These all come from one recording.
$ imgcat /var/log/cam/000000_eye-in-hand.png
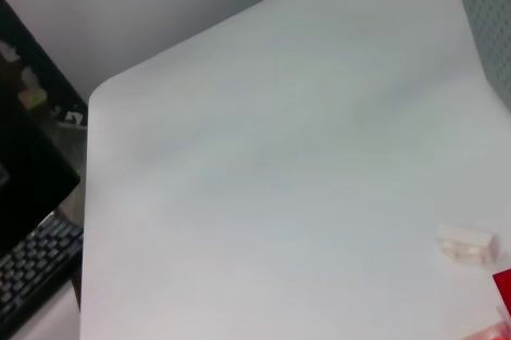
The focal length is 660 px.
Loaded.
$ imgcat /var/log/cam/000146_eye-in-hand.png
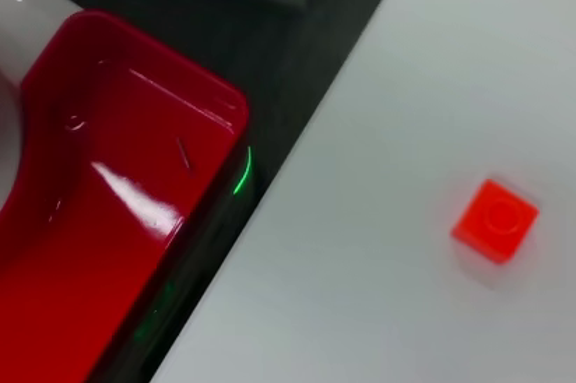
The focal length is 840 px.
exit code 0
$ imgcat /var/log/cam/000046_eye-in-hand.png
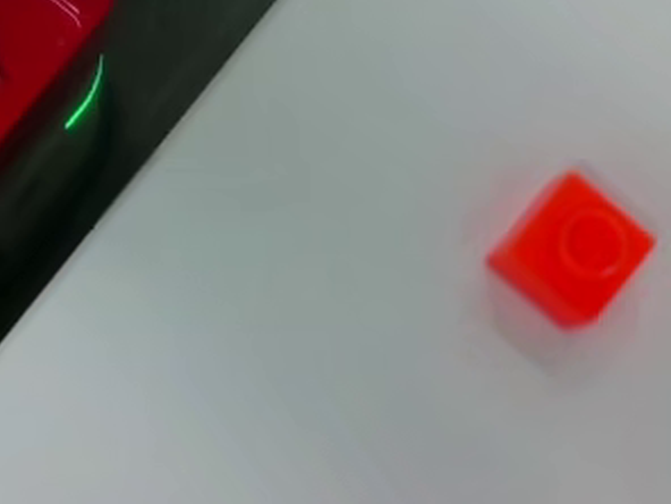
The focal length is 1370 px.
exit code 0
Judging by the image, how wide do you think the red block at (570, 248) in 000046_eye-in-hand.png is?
~1.6 cm
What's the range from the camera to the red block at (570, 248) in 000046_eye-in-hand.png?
~18.8 cm
